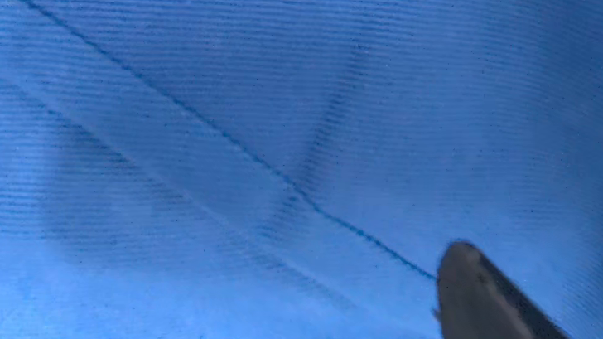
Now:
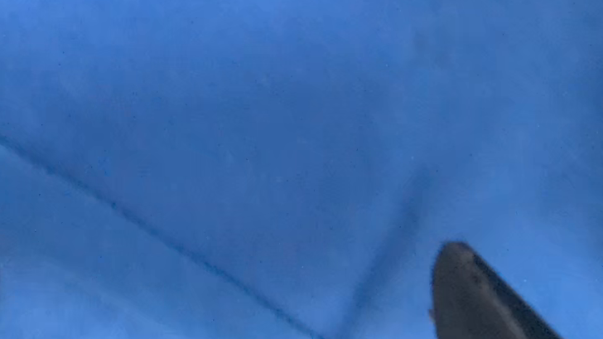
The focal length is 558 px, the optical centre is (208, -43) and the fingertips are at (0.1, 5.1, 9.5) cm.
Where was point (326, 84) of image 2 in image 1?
out of view
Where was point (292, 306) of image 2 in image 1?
[258, 145]
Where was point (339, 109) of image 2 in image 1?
out of view
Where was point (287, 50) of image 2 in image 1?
out of view
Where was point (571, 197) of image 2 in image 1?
[505, 41]
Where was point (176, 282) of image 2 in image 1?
[150, 116]
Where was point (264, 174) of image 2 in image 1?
[221, 16]
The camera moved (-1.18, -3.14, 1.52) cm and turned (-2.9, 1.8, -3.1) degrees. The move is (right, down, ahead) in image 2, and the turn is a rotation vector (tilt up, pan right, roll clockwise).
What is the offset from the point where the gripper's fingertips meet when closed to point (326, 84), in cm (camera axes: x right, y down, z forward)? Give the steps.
Same point in image 1: out of view, so can't triangulate
Depth by eye: about 9.9 cm
Right of the camera: about 2.1 cm
Down from the camera: about 2.1 cm
Offset = (right, down, depth) - fingertips = (2.1, 2.1, 9.9) - (0.1, 5.1, 9.5) = (2.0, -3.0, 0.4) cm
Between the fingers? no
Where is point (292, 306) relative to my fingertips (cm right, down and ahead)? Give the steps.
Same point in image 1: (258, 145)
Lens distortion: small
With the camera's turn undone = (258, 145) rotated by (2.9, -1.8, 3.1) degrees = (230, 116)
Parallax in y = 116 - 306 = -190 px
Pixels from centre = 116 - (-43) = 159 px
Depth = (focal length * move down - pixels from centre * move ahead) / parallax = (558 * (-3.14) - 159 * 1.52) / (-190) = (-1752.12 - 241.68) / (-190) = -1993.8 / (-190) = 10.5 cm
Right of the camera: about 1.6 cm
Down from the camera: about 6.1 cm
Offset = (right, down, depth) - fingertips = (1.6, 6.1, 10.5) - (0.1, 5.1, 9.5) = (1.5, 1.0, 1.0) cm
Between the fingers? maybe
